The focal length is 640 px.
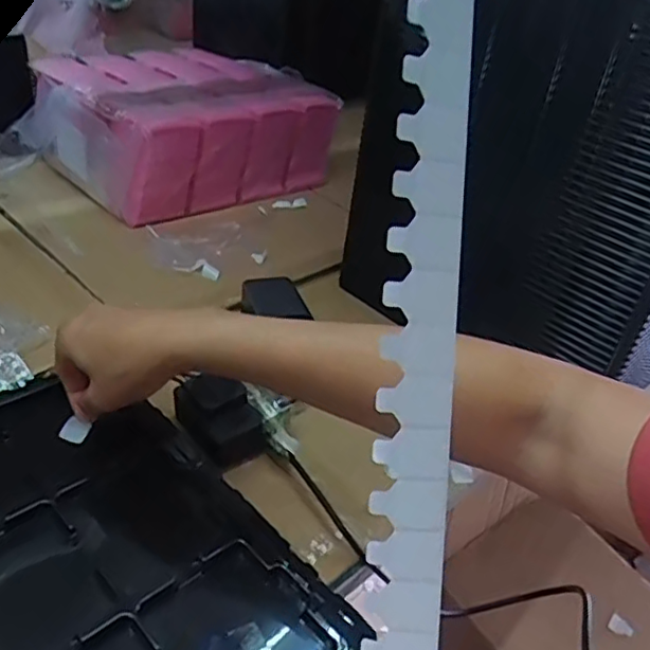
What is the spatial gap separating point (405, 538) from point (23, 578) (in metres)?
0.268

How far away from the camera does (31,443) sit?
484mm

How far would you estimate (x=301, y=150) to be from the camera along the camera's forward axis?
36.10 inches

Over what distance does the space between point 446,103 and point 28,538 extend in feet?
1.202

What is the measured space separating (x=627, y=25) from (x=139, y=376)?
0.437m

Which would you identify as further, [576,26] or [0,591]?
[576,26]

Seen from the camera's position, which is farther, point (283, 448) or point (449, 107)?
point (283, 448)

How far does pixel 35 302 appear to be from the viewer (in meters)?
0.651

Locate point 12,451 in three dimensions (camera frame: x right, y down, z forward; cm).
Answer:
(-23.0, 9.3, 47.4)

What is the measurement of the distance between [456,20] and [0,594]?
394 millimetres

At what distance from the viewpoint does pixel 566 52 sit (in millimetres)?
525

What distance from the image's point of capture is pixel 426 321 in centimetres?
24.7

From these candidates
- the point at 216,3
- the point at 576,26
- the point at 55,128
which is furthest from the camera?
the point at 216,3

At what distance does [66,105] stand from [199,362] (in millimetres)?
570

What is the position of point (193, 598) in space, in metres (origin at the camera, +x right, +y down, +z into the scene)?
(-0.085, 0.176, 0.414)

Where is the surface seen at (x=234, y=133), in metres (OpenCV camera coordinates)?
(-0.116, -0.246, 0.828)

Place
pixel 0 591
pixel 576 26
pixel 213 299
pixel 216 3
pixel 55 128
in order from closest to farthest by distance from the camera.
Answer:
1. pixel 0 591
2. pixel 576 26
3. pixel 213 299
4. pixel 55 128
5. pixel 216 3

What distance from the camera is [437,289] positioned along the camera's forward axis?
0.812 feet

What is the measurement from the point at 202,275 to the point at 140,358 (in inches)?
12.61

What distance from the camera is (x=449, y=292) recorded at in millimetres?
248

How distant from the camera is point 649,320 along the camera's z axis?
85.4 cm

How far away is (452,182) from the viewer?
0.246 meters

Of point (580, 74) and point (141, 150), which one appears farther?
point (141, 150)
